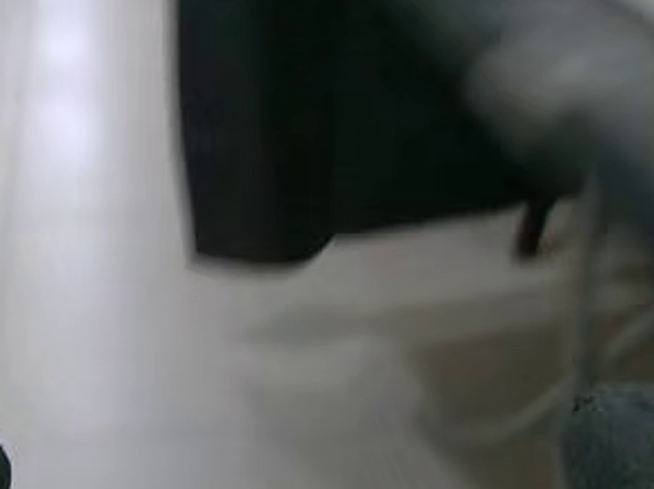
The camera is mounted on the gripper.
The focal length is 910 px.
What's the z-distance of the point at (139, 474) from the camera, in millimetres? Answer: About 926 mm.
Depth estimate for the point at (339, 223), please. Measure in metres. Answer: The depth is 0.897 m.
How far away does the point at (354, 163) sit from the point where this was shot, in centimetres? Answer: About 87.5 cm.
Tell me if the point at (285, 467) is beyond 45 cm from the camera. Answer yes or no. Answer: Yes
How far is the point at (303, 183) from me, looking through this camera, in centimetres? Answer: Close to 88.3 cm.
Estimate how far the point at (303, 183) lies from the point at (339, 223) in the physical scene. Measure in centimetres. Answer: Roughly 5.3 cm.
